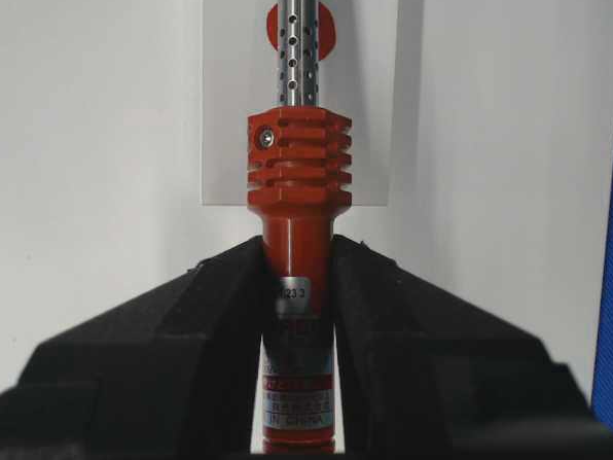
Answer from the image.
Is it the case that pixel (143, 212) lies farther from the camera than pixel (393, 318)? Return a boolean. Answer: True
